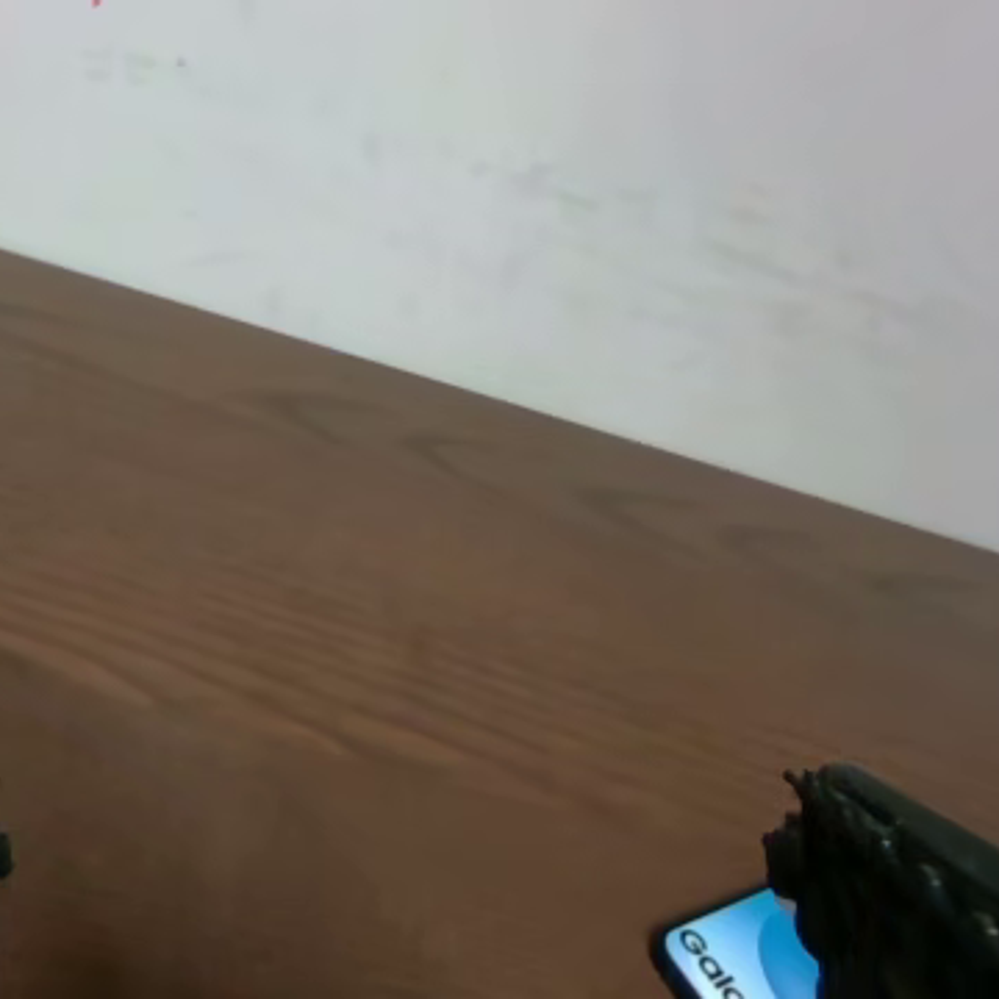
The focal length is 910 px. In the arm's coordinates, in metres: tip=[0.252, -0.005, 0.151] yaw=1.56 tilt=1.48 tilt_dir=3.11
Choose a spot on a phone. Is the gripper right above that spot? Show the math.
Phone: at (728, 955)
Spot straight below the gripper: below the image
Error right in the image ≈ 0.166 m
Error up in the image ≈ 0.106 m
Image right, in the arm's axes = (cos(yaw), sin(yaw)) = (cos(1.56), sin(1.56)) = (0.011, 1.000)
Image up, in the arm's axes = (-sin(yaw), cos(yaw)) = (-1.000, 0.011)
Move = error right · image right + error up · image up = 0.166 · (0.011, 1.000) + 0.106 · (-1.000, 0.011) = (-0.104, 0.167) m
New position = tip + move = (0.252, -0.005) + (-0.104, 0.167) = (0.148, 0.162) m
Length of the move = √((-0.104)² + 0.167²) = 0.197 m
Lined up (within 0.02 m)? 0.197 ≥ 0.02, so no
